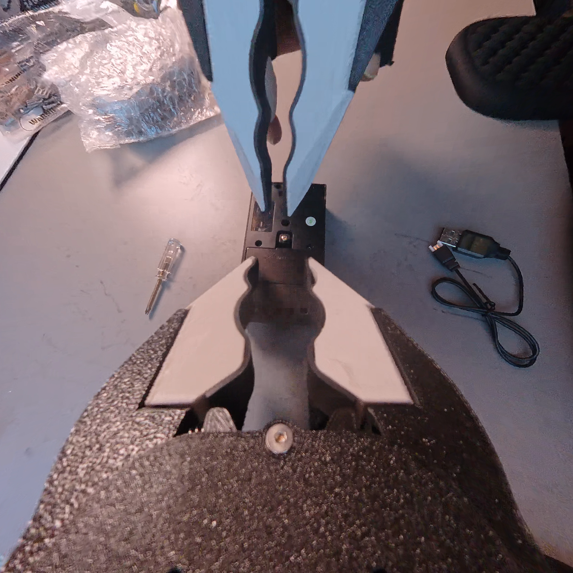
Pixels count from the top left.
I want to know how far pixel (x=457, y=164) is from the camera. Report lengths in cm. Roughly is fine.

21 centimeters

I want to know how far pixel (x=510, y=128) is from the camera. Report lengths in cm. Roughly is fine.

22 centimeters

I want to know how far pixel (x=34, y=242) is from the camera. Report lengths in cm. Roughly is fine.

20 centimeters

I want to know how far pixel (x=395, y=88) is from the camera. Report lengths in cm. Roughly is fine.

25 centimeters

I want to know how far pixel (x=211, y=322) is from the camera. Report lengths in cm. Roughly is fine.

9 centimeters

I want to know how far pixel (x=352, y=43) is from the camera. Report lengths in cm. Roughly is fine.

9 centimeters

